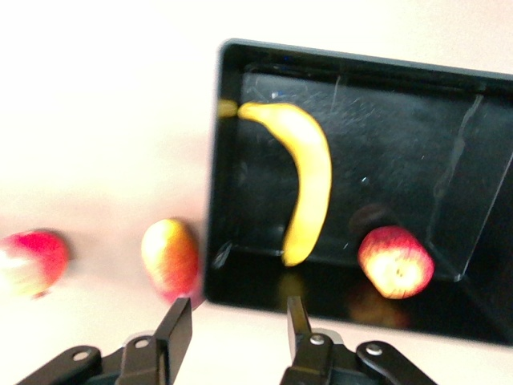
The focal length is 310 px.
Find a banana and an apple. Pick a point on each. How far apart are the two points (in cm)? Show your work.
Banana: at (291, 124), depth ≈ 31.3 cm
Apple: at (397, 265), depth ≈ 32.2 cm
Offset across the image ≈ 18.2 cm
Depth offset = 32.2 - 31.3 = 0.9 cm
Straight-line distance = √(offset across the image² + depth offset²) = √(18.2² + 0.9²) = 18.2 cm
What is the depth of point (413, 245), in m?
0.323
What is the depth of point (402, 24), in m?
0.298
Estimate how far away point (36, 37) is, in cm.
32.5
